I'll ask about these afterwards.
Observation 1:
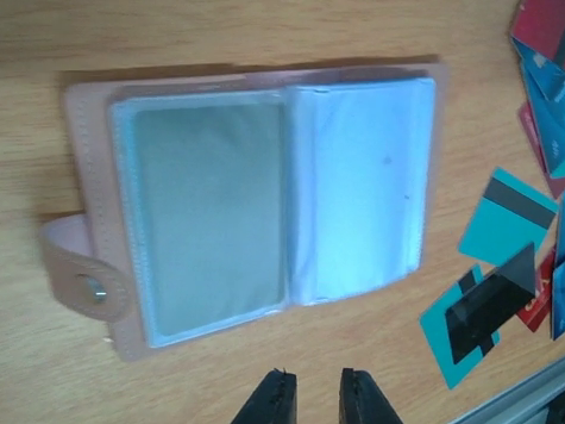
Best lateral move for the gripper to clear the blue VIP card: left.
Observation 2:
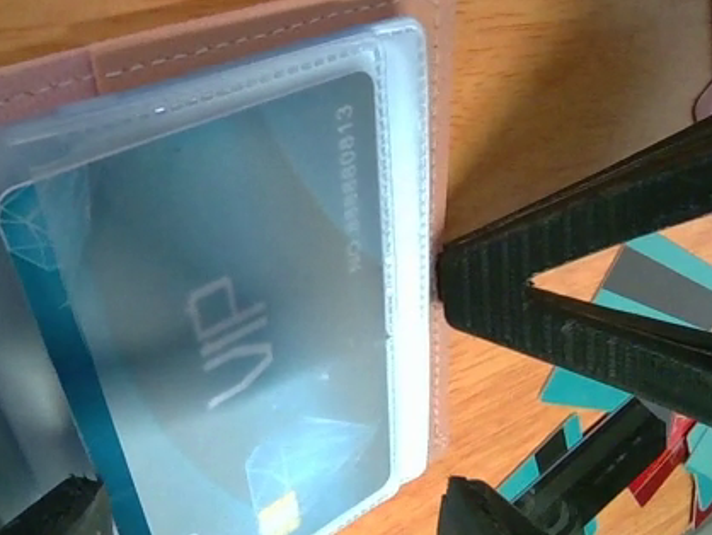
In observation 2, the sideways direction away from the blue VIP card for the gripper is right.
